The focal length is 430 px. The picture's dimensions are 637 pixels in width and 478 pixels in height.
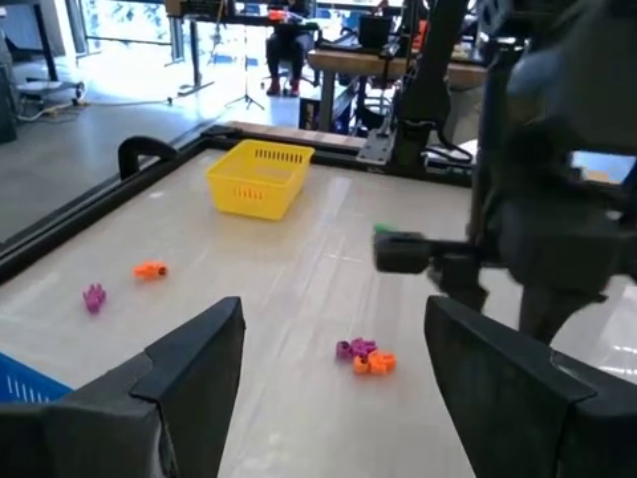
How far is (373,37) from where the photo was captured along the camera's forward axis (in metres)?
1.785

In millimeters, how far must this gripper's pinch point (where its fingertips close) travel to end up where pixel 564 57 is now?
167

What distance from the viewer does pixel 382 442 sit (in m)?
0.311

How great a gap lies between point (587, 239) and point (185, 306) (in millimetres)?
344

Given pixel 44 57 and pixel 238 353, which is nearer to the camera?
pixel 238 353

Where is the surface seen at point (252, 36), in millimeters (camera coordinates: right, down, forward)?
(-521, -1591, 3359)

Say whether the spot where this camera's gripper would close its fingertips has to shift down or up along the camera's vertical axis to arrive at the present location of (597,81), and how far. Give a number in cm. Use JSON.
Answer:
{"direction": "up", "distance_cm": 8.7}

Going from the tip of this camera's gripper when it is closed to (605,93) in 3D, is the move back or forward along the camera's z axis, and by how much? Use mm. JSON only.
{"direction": "forward", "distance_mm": 82}

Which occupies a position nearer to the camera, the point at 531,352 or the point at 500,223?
the point at 531,352

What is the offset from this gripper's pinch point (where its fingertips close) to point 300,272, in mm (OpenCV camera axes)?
(-25, 18, 376)

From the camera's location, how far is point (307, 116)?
2.456m

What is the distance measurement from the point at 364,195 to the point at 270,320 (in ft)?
1.073

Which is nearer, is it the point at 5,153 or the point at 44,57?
the point at 5,153

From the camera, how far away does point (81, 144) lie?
9.441 ft

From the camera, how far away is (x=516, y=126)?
257mm

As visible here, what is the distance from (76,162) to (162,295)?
8.534 feet

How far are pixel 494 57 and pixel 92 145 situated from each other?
312.2 centimetres

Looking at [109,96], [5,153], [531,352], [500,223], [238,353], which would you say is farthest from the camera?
[109,96]

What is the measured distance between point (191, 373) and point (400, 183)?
27.31 inches

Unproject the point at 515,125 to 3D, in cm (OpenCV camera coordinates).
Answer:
(11.4, -6.6, 25.7)

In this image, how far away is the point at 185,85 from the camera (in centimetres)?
383.7

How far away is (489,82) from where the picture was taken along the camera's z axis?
0.281m

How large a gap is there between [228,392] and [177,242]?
1.522 feet

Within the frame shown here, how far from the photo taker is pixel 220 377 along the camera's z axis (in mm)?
84

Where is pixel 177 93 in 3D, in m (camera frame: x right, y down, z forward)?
(-1.278, -1.310, 3.814)

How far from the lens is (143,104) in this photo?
3750 mm

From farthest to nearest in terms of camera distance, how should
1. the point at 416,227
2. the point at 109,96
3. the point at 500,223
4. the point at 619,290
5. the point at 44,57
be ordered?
the point at 109,96, the point at 44,57, the point at 416,227, the point at 619,290, the point at 500,223
